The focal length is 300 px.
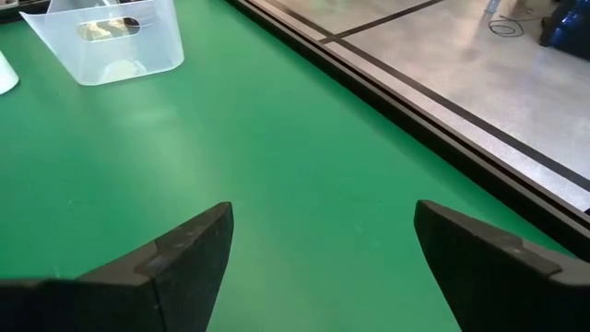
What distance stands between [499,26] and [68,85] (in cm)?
271.6

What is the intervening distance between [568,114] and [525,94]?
221mm

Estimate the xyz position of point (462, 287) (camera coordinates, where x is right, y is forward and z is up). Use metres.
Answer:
(0.046, 0.082, -0.034)

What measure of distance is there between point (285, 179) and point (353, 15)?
242.1 cm

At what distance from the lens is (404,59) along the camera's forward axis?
1894 millimetres

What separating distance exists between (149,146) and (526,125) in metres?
1.79

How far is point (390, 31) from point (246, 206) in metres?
2.26

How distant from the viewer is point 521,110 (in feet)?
5.16

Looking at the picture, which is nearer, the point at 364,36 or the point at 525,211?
the point at 525,211

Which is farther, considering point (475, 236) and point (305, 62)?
point (305, 62)

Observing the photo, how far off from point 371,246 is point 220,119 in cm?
18.9

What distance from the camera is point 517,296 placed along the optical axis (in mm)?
64

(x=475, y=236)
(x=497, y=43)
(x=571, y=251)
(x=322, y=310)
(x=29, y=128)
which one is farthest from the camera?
(x=497, y=43)

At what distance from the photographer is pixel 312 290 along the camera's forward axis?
0.637 feet

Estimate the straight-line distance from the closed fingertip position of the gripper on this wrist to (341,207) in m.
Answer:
0.13

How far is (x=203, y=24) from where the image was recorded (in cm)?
44.5

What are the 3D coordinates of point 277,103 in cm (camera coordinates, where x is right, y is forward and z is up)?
(-1.8, 32.0, 6.4)

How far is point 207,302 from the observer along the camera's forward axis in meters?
0.08

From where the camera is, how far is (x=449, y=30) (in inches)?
84.74

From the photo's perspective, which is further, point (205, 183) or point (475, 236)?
point (205, 183)

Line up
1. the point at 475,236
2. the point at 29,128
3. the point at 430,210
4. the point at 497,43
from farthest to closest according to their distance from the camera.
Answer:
the point at 497,43 → the point at 29,128 → the point at 430,210 → the point at 475,236

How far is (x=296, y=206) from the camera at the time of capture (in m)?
0.24

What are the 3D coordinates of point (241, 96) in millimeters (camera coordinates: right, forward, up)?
(-58, 329, 74)

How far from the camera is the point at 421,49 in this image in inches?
77.92

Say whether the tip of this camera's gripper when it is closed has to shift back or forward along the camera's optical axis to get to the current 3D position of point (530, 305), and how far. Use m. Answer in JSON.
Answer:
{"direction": "back", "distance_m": 0.049}

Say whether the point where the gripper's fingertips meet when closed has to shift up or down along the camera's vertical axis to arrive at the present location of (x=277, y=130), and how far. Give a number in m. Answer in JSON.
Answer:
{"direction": "up", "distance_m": 0.051}

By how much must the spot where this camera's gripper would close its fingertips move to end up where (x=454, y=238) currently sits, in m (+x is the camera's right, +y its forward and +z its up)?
(0.035, -0.025, -0.003)
